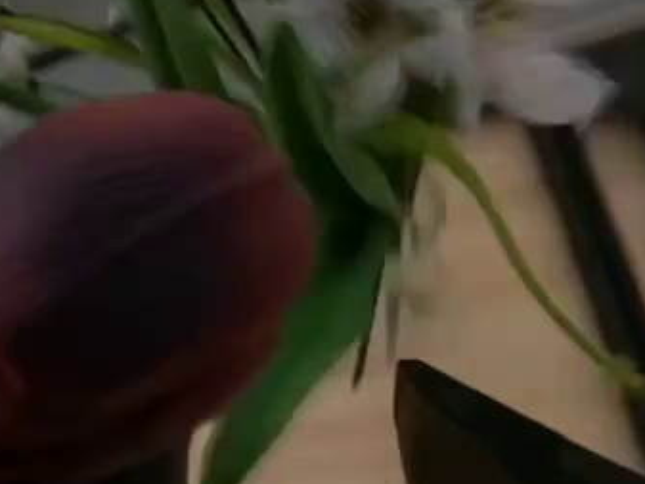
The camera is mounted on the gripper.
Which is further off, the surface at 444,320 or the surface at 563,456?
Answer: The surface at 444,320.
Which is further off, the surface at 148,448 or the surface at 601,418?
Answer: The surface at 601,418.
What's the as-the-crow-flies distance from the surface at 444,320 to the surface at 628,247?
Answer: About 9.8 cm.
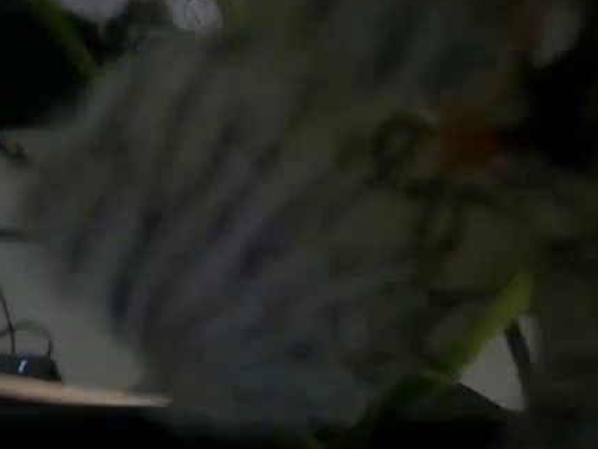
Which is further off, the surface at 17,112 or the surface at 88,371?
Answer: The surface at 17,112.
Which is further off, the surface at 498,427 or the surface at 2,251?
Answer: The surface at 2,251.
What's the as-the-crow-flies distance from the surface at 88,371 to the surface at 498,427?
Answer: About 151.4 cm.
